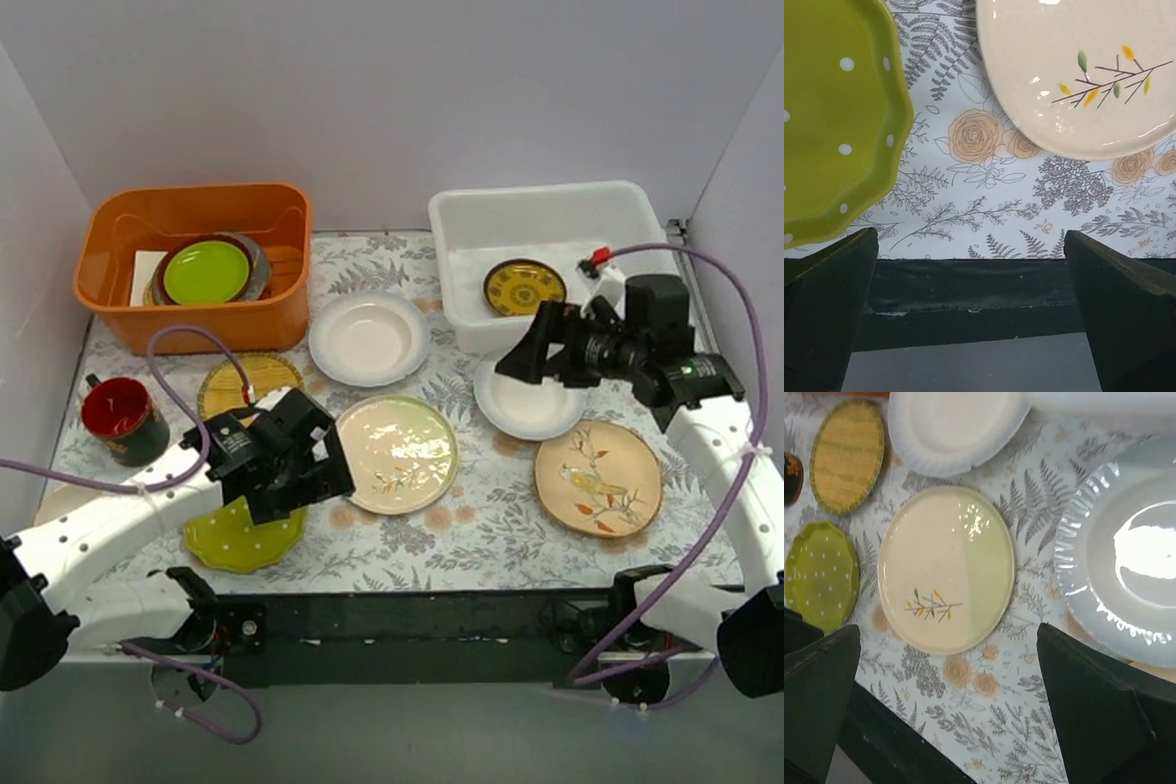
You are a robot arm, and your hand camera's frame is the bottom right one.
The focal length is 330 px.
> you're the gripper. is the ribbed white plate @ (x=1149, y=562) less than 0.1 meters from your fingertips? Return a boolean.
False
